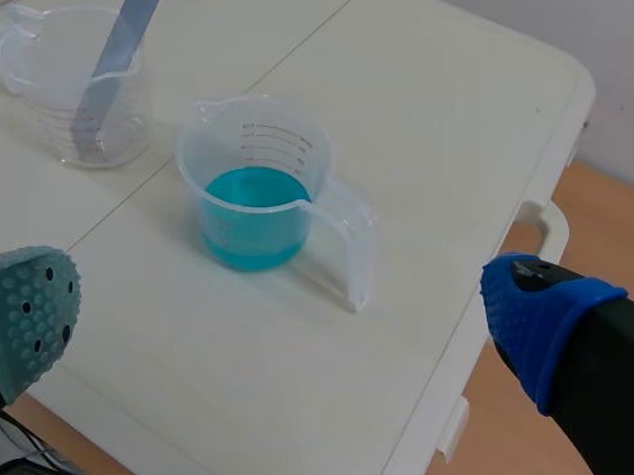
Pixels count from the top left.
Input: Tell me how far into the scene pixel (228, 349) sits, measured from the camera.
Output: I'd estimate 31.8 cm.
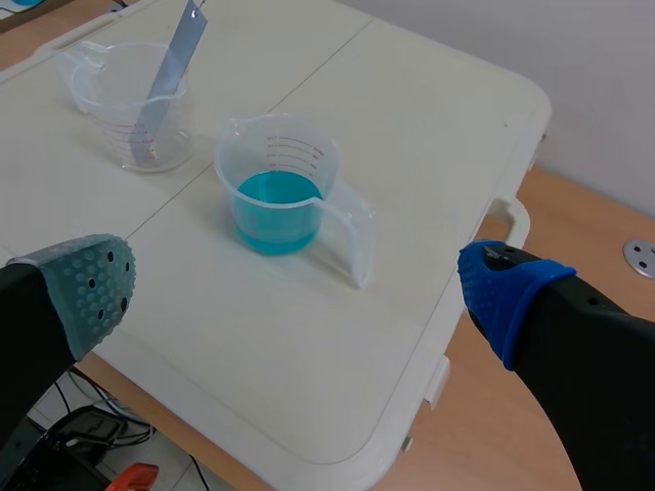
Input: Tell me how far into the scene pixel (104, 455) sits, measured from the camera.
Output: I'd estimate 48.2 cm.
